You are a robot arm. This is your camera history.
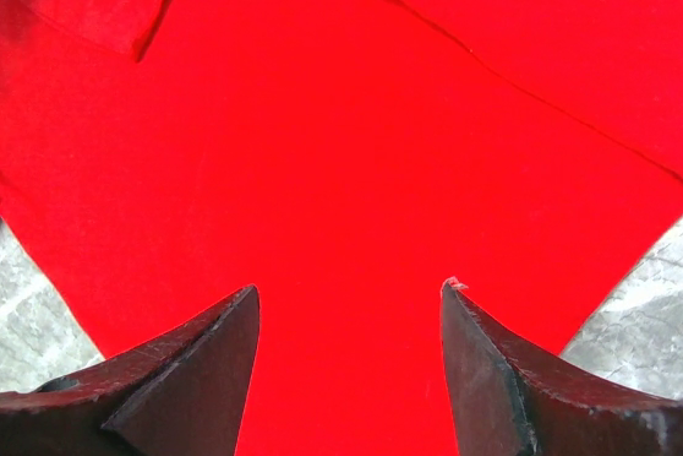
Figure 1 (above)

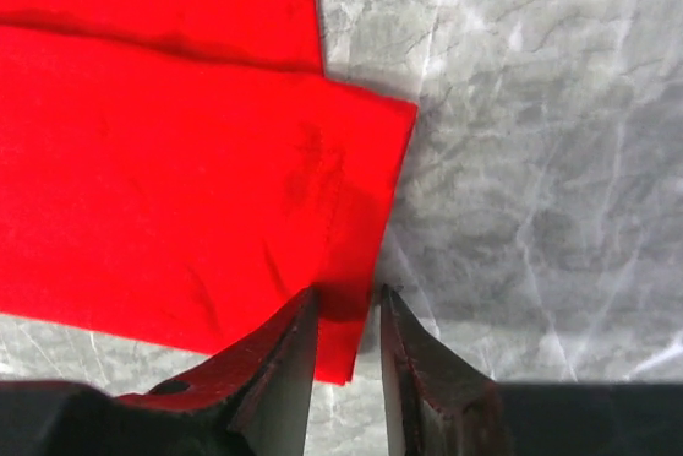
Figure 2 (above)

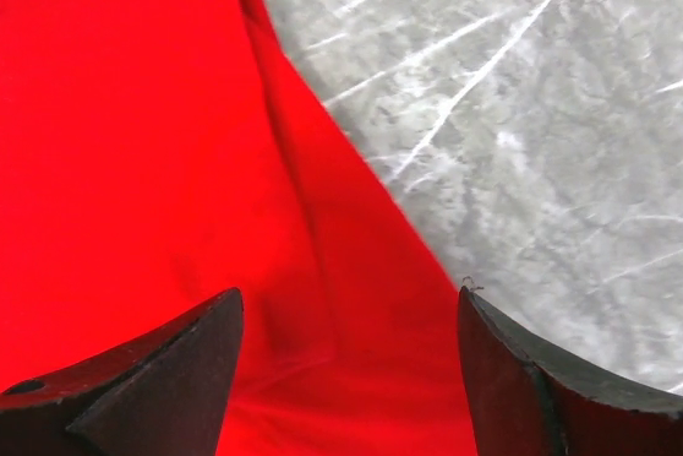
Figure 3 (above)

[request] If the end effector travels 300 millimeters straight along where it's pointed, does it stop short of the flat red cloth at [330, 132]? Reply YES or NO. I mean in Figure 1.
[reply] NO
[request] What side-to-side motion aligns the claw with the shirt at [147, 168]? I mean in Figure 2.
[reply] left by 58 millimeters
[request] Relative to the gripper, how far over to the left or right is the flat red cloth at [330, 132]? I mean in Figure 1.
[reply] left by 15 millimeters
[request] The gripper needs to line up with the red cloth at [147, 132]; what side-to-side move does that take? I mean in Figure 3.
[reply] left by 63 millimeters
